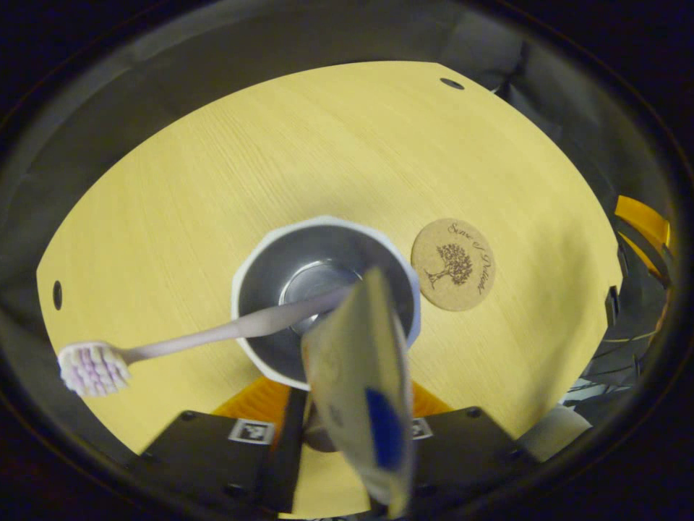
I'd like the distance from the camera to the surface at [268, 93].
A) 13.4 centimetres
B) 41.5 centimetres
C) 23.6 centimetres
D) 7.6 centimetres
C
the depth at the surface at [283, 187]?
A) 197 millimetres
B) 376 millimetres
A
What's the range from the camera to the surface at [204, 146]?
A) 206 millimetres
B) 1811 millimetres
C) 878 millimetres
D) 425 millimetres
A
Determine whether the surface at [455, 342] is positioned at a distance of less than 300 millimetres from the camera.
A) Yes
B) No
A
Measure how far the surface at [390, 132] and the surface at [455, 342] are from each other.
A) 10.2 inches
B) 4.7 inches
A
